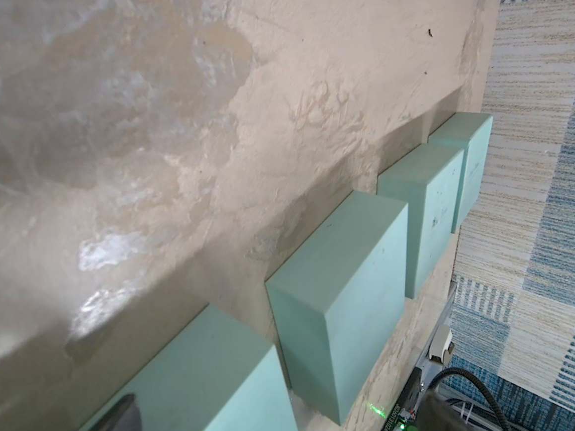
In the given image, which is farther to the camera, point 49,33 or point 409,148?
point 409,148

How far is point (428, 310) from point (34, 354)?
0.49 meters

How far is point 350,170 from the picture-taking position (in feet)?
0.68

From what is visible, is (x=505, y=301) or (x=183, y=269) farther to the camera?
(x=505, y=301)

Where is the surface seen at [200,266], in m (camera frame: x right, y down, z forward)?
(-0.033, 0.018, 0.126)

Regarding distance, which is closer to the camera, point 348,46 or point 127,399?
point 127,399

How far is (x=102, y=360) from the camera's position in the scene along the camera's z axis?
0.10 metres

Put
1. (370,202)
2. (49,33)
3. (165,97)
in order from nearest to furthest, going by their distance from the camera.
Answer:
(49,33)
(165,97)
(370,202)

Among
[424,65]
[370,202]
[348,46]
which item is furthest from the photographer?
[424,65]

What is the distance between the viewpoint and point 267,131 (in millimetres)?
139

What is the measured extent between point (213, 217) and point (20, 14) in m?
0.07

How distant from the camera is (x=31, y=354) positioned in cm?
8.7

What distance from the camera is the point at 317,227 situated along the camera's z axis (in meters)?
0.19

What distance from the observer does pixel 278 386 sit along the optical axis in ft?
0.41

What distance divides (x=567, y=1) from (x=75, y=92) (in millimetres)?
548

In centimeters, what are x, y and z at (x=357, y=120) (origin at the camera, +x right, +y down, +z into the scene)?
(4.1, -5.2, 19.8)

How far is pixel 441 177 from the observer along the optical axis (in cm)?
24.2

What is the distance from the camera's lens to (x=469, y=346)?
68.6 centimetres

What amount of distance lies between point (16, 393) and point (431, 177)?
23.0 centimetres

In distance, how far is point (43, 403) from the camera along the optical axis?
9.2 centimetres

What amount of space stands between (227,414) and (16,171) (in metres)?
0.09

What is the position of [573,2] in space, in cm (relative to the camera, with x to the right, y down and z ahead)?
(34.0, -23.7, 40.3)

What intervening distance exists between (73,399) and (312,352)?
0.11 metres
